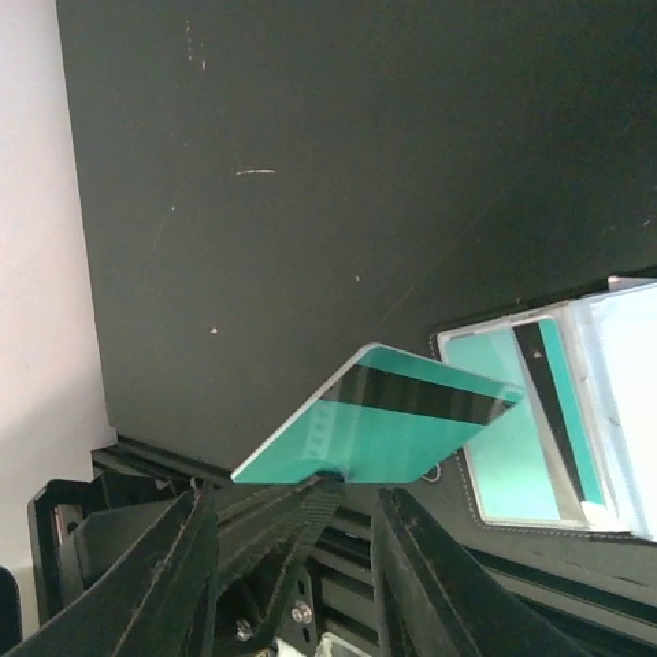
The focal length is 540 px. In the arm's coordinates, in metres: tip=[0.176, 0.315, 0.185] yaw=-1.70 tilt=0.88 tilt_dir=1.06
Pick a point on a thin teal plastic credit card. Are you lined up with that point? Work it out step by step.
Thin teal plastic credit card: at (396, 411)
Where the gripper would land if lowered straight down: (618, 370)
Error right in the image ≈ -0.014 m
Error up in the image ≈ 0.006 m (as if seen from straight overhead; perspective puts the point's pixel below the landing spot)
Image right, in the arm's axes = (cos(yaw), sin(yaw)) = (cos(-1.70), sin(-1.70)) = (-0.129, -0.992)
Image up, in the arm's axes = (-sin(yaw), cos(yaw)) = (0.992, -0.129)
Move = error right · image right + error up · image up = -0.014 · (-0.129, -0.992) + 0.006 · (0.992, -0.129) = (0.008, 0.013) m
Goal = tip + move = (0.176, 0.315) + (0.008, 0.013) = (0.184, 0.328) m
Distance to move = √(0.008² + 0.013²) = 0.015 m
Lined up (within 0.02 m)? 0.015 < 0.02, so yes
